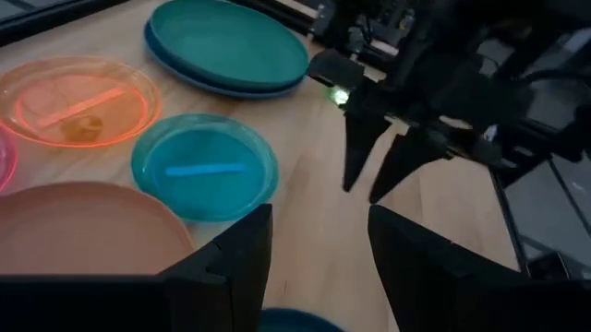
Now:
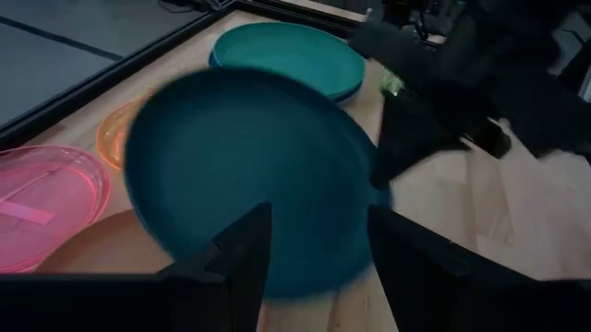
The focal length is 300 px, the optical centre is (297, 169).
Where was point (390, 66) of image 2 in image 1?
moved
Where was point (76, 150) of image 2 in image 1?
out of view
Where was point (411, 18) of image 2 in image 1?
[357, 21]
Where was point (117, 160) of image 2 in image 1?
[18, 125]
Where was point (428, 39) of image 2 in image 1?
[373, 44]
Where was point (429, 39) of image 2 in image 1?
[374, 44]
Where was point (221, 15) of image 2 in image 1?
out of view
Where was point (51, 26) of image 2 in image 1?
out of view
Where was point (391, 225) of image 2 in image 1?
on the gripper
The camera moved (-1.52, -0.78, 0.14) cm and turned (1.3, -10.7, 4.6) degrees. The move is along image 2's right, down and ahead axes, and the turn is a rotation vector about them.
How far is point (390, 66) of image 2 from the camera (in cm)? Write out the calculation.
In image 1: it moved, so can't triangulate
Estimated depth ≈ 17.1 cm
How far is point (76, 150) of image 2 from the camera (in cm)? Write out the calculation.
In image 1: out of view, so can't triangulate
Estimated depth ≈ 34.7 cm
